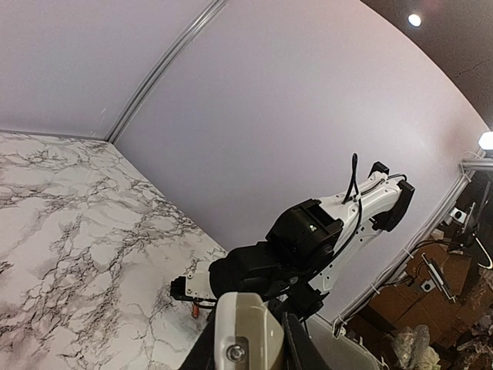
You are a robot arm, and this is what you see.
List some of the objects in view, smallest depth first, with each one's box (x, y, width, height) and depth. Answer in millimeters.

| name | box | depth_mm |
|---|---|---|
| clear plastic bag | [391, 325, 39, 45] | 1450 |
| brown cardboard box | [420, 288, 40, 45] | 1874 |
| brown cardboard box | [394, 303, 49, 40] | 1890 |
| brown cardboard box | [443, 254, 29, 43] | 1891 |
| brown cardboard box | [369, 284, 52, 40] | 1910 |

